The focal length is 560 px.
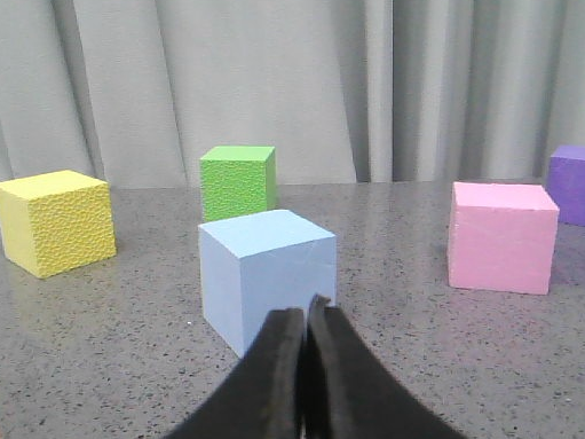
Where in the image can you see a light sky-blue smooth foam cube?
[267, 280]

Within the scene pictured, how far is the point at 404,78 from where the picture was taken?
64.5cm

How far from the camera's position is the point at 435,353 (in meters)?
0.307

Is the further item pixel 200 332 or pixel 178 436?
pixel 200 332

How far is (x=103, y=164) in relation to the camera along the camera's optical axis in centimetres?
62.3

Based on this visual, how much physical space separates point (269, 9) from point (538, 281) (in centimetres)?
39.1

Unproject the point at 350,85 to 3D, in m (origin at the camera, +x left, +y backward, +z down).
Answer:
(-0.066, -0.634, -0.152)

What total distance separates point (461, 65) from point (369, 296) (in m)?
0.389

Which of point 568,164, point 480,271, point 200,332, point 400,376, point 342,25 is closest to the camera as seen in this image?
point 400,376

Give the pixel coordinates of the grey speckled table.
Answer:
(395, 344)

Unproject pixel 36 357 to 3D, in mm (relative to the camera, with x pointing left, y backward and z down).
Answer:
(139, -311, 75)

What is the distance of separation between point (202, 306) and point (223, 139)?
31.1 centimetres

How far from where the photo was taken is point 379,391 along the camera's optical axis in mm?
83

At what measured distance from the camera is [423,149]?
663mm

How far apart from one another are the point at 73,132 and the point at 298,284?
0.415 m

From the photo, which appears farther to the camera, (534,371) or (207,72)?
(207,72)

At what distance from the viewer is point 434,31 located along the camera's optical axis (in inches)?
24.34

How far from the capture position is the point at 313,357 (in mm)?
108

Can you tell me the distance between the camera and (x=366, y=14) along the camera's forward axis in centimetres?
60.3
